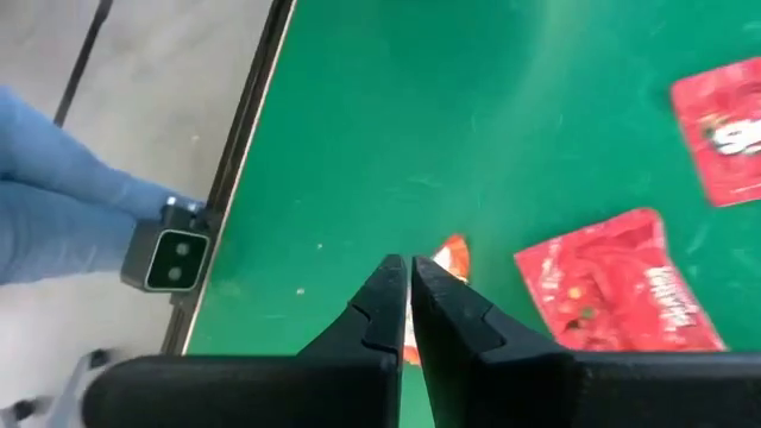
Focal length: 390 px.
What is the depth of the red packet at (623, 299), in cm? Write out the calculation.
Real span ≈ 6.9 cm
Edges: (554, 334), (678, 272)
Apparent span = √((678 − 554)² + (334 − 272)²) = 139 px
Depth = focal length × real span ÷ apparent span = 390 × 6.9 ÷ 139 = 19.4 cm
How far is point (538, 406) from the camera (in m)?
0.04
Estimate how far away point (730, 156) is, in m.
0.21
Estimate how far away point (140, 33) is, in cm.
159.6
